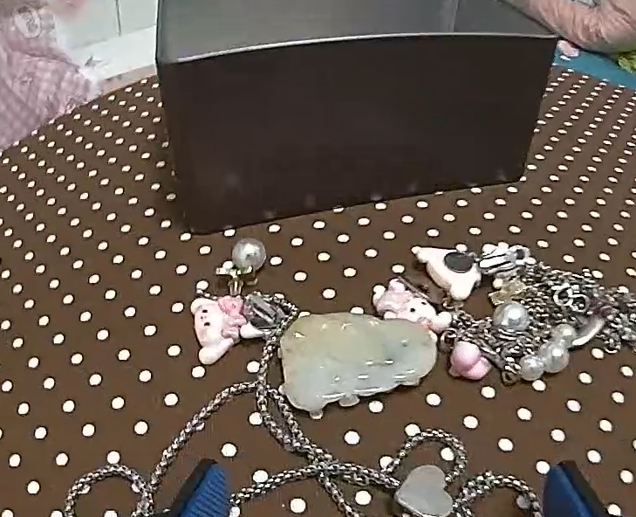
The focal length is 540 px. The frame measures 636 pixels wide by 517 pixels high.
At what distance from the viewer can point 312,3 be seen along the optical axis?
9.21 inches

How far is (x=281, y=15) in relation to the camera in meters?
0.234

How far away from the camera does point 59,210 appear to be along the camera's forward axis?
212 millimetres

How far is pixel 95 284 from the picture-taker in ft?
0.587

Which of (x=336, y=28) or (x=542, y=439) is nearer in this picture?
(x=542, y=439)

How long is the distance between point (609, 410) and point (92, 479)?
0.149 m

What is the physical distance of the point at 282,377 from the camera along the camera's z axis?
15.0 centimetres

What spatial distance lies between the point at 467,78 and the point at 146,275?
131 millimetres

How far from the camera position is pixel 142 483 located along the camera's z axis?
0.125 meters

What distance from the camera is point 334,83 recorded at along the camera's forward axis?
0.551 feet

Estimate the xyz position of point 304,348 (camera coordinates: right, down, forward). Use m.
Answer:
(-0.004, 0.024, 0.147)

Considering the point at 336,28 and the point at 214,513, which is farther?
the point at 336,28

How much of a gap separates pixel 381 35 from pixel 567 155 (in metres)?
0.130

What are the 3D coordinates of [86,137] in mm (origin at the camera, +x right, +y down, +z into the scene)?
(-119, -64, 253)

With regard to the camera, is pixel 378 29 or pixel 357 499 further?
pixel 378 29

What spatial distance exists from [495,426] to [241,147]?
118mm

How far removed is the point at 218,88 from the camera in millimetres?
159
